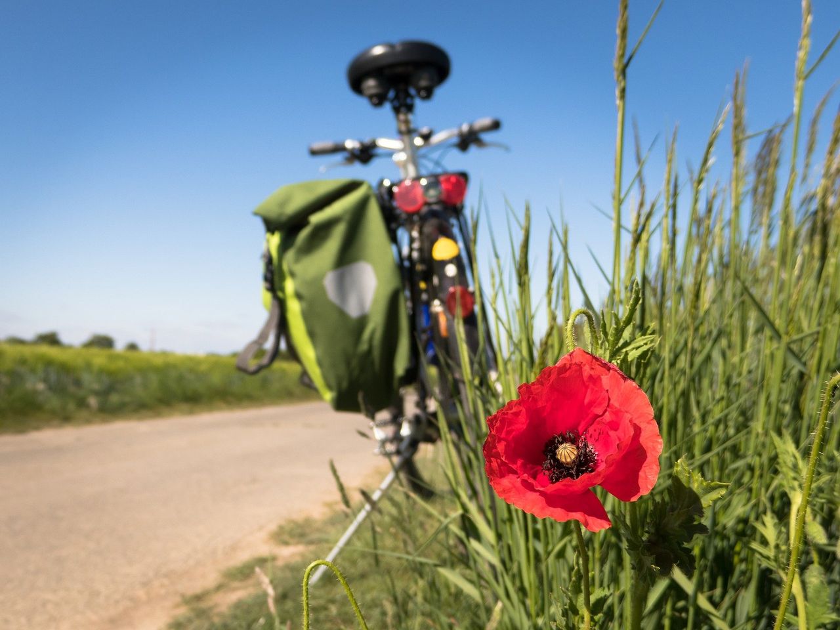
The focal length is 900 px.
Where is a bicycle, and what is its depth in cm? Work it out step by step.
Pixel: (422, 247)
Edges: (410, 41), (426, 486)
Apparent span = sqrt((426 - 410)^2 + (486 - 41)^2) = 445 px
Actual span ≈ 95.7 cm
Depth = focal length * actual span / apparent span = 900 * 95.7 / 445 = 193.6 cm
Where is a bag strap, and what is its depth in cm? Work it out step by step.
Pixel: (266, 329)
Edges: (256, 372), (266, 248)
Apparent span = sqrt((266 - 256)^2 + (372 - 248)^2) = 124 px
Actual span ≈ 25.5 cm
Depth = focal length * actual span / apparent span = 900 * 25.5 / 124 = 185.1 cm
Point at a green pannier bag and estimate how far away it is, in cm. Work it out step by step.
Pixel: (335, 293)
Edges: (309, 182), (359, 409)
Apparent span = sqrt((359 - 309)^2 + (409 - 182)^2) = 232 px
Actual span ≈ 46.9 cm
Depth = focal length * actual span / apparent span = 900 * 46.9 / 232 = 181.9 cm
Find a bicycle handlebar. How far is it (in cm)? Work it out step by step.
Pixel: (396, 144)
Edges: (309, 153), (501, 126)
Apparent span = sqrt((501 - 309)^2 + (153 - 126)^2) = 194 px
Actual span ≈ 49.0 cm
Depth = focal length * actual span / apparent span = 900 * 49.0 / 194 = 227.3 cm
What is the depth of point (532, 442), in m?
0.85
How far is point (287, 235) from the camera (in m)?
1.80
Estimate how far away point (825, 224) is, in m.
1.16
